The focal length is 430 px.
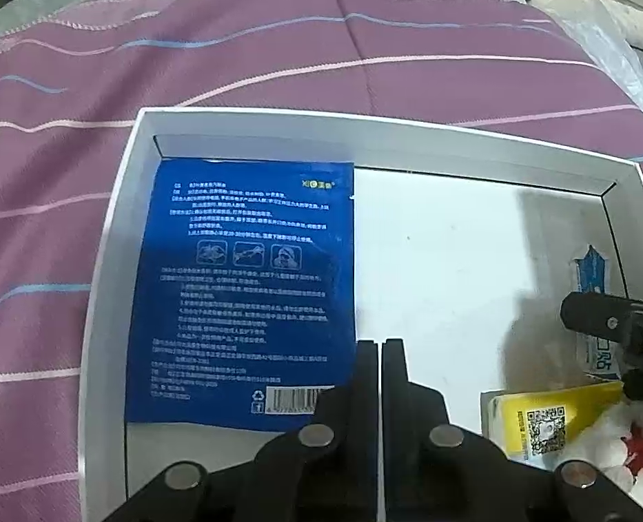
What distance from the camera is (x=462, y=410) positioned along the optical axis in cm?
16.5

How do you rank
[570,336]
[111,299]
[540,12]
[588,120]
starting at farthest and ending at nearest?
[540,12] > [588,120] > [570,336] > [111,299]

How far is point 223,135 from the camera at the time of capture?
7.19 inches

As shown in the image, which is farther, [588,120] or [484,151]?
[588,120]

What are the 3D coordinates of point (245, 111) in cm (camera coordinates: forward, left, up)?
(17.1, 3.4, 6.3)

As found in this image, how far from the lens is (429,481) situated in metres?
0.071

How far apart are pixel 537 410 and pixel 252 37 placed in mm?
232

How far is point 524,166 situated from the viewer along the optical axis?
19.8cm

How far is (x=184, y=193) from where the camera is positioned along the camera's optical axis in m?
0.187

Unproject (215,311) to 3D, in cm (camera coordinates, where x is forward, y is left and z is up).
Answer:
(17.0, 4.4, -2.1)

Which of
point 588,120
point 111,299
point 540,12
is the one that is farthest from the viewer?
point 540,12

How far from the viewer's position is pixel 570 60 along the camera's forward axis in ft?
0.776

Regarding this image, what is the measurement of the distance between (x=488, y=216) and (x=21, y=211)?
0.227m

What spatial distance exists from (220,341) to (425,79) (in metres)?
0.167

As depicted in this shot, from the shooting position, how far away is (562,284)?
19.3 centimetres

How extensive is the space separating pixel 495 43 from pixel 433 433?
251mm

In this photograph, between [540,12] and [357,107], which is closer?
[357,107]

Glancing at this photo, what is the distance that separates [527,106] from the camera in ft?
0.710

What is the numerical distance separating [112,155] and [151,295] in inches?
2.76

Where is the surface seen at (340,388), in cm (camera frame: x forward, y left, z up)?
(9.9, -0.4, -3.1)

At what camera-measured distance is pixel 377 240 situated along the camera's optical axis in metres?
0.191

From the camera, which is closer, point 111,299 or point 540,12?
point 111,299

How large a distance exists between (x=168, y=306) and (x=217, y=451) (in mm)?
62
